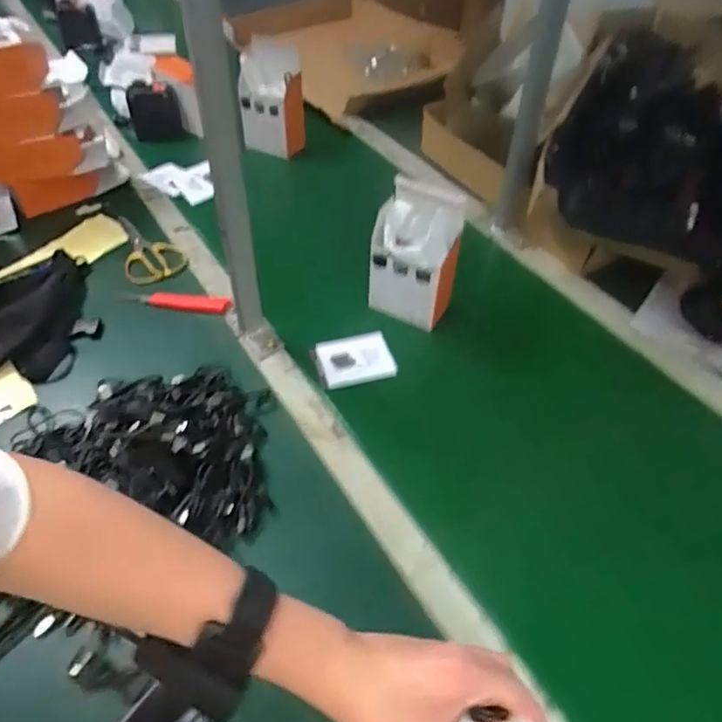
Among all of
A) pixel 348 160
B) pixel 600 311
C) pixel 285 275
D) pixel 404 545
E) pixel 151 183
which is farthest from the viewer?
pixel 285 275

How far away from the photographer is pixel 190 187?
1.034 m

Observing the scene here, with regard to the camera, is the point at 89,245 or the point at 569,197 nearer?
the point at 569,197

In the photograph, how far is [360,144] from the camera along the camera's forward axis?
4.337 ft

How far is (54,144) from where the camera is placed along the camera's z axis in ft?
2.844

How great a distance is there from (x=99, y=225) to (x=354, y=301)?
1.162 m

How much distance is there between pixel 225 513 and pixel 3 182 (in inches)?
28.45

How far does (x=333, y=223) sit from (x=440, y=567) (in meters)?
1.316

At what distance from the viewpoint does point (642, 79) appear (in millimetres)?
839

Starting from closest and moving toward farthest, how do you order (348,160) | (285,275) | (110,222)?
(110,222), (348,160), (285,275)

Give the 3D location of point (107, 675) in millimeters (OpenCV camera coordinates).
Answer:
(-210, 261, 477)

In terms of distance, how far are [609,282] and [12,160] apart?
36.58 inches

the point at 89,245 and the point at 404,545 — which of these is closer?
the point at 404,545

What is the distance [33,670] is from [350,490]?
322 mm

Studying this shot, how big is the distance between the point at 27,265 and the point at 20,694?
1.937 feet

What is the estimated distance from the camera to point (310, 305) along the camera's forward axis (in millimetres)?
2004

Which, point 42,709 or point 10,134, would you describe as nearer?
point 42,709

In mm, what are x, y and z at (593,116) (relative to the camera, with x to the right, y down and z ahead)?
(337, -355, 844)

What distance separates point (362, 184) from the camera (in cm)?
154.4

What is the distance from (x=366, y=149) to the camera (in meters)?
1.350

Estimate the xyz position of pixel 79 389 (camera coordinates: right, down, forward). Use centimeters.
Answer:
(-33.8, 3.5, 68.8)

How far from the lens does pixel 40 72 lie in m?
0.757

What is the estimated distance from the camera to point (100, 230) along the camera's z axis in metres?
0.902
